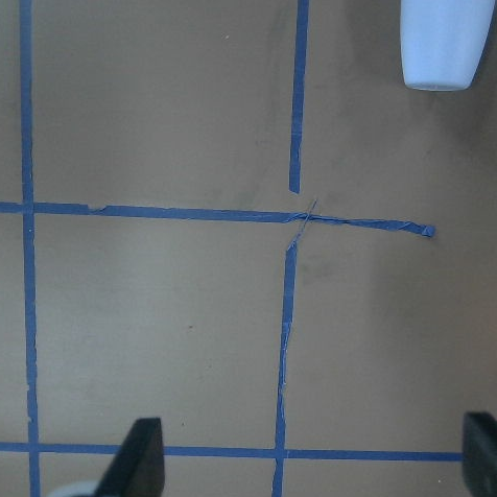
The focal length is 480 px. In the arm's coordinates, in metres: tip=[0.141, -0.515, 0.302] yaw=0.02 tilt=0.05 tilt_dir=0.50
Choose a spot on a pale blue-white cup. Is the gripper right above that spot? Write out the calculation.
Pale blue-white cup: at (444, 30)
Where the gripper would land: (275, 286)
Gap right in the image ≈ 0.133 m
Gap up in the image ≈ 0.207 m
Image right, in the arm's axes = (cos(yaw), sin(yaw)) = (cos(0.02), sin(0.02)) = (1.000, 0.020)
Image up, in the arm's axes = (-sin(yaw), cos(yaw)) = (-0.020, 1.000)
Move = gap right × image right + gap up × image up = 0.133 × (1.000, 0.020) + 0.207 × (-0.020, 1.000) = (0.129, 0.210) m
Target = tip + move = (0.141, -0.515) + (0.129, 0.210) = (0.270, -0.305) m
Length of the move = √(0.129² + 0.210²) = 0.246 m
Lined up (within 0.02 m)? 0.246 ≥ 0.02, so no
